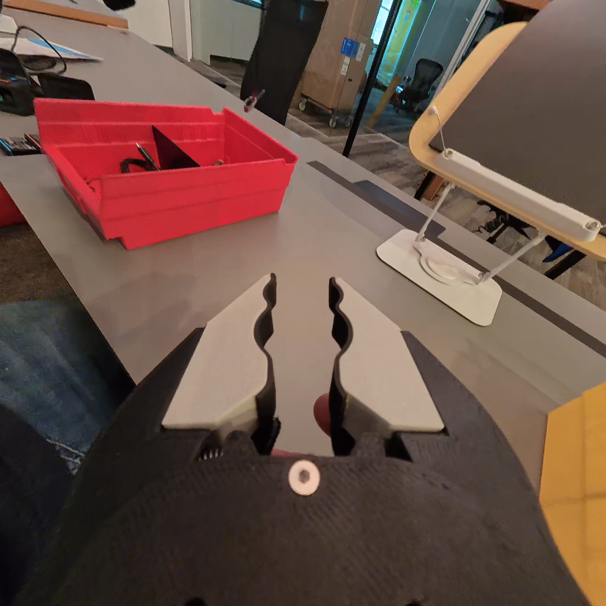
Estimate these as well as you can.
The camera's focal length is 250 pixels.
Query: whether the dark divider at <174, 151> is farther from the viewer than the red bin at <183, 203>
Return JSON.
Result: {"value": true}
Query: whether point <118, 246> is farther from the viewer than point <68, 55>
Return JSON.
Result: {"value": false}
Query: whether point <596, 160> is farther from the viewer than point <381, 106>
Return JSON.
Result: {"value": false}
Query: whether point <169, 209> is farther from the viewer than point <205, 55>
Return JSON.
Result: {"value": false}
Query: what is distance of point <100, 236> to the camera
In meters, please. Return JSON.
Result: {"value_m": 0.339}
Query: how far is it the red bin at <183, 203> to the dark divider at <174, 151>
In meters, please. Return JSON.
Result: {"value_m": 0.144}
